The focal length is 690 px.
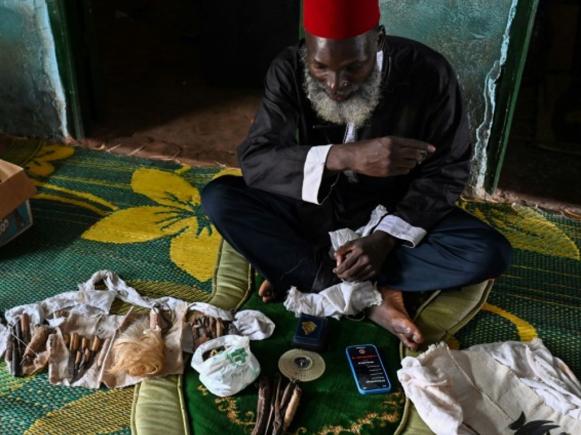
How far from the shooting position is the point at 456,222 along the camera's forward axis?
233 cm

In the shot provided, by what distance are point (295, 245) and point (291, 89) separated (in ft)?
1.73

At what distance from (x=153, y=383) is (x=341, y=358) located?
23.0 inches

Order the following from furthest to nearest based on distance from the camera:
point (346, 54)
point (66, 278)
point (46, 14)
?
point (46, 14)
point (66, 278)
point (346, 54)

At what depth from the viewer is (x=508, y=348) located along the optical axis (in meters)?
2.18

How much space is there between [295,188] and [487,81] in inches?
42.2

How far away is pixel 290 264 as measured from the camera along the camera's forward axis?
2.34 metres

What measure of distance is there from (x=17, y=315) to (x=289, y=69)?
4.04ft

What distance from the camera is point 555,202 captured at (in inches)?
120

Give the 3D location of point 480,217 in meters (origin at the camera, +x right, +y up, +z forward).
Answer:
(0.78, 0.00, 2.89)

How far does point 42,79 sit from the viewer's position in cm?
326

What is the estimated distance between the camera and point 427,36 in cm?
276

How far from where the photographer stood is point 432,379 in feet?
6.57

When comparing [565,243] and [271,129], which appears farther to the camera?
[565,243]

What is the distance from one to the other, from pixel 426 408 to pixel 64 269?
141 cm

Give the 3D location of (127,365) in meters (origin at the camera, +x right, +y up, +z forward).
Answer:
(-0.49, -0.45, 2.07)

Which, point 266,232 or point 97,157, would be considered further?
point 97,157

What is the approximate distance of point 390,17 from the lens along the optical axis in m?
2.75

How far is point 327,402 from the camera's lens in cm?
203

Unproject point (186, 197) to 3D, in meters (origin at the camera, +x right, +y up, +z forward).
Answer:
(-0.46, 0.09, 3.00)

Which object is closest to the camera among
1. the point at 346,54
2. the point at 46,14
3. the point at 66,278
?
the point at 346,54

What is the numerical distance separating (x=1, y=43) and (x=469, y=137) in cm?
222

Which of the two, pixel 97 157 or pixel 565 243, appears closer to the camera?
pixel 565 243
